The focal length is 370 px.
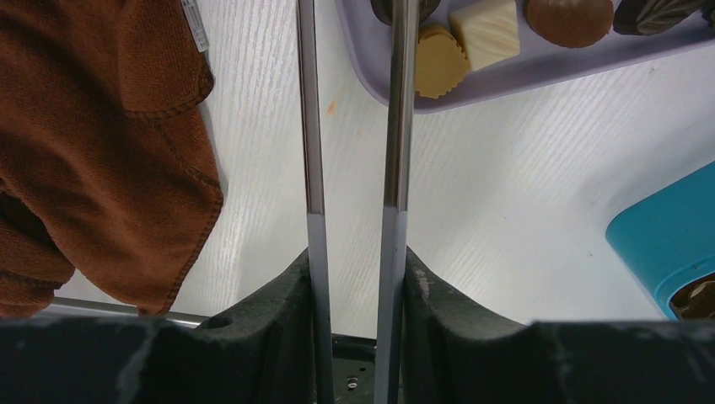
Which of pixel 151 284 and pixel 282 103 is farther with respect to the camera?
pixel 151 284

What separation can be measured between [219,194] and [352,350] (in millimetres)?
198

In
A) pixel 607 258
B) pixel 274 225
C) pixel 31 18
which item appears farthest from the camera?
pixel 607 258

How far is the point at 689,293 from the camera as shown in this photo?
236 millimetres

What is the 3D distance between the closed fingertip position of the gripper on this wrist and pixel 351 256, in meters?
0.113

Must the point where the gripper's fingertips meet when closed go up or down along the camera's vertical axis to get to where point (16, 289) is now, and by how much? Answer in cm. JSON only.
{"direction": "down", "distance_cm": 2.8}

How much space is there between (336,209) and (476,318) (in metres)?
0.165

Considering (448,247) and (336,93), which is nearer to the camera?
(336,93)

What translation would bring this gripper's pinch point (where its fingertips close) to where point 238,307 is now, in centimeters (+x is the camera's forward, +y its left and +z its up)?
(-6.5, 2.7, -0.6)

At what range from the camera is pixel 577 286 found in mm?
293

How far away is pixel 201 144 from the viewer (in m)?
0.190

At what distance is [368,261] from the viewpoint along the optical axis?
264mm

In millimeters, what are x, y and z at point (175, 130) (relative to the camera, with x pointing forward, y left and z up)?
(185, 96, 37)

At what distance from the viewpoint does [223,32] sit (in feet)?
0.545

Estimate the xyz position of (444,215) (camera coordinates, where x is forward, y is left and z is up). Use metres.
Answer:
(0.240, -0.053, -0.008)

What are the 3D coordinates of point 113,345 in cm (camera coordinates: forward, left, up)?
(3.3, 2.3, -1.3)

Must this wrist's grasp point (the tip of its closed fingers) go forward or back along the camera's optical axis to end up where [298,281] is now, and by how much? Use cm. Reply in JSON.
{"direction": "back", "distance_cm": 4.9}

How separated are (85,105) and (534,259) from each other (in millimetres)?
290

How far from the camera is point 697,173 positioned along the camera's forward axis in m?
0.227

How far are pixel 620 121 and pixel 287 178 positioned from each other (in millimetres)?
193

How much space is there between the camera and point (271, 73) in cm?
17.9

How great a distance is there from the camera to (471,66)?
0.535ft

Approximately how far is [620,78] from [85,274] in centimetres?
31.4

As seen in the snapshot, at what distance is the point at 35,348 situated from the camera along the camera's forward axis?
0.033 m

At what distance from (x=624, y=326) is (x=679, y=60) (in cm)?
21.9

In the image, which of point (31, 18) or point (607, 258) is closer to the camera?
point (31, 18)

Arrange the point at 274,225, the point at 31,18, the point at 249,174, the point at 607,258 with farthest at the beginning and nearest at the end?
1. the point at 607,258
2. the point at 274,225
3. the point at 249,174
4. the point at 31,18
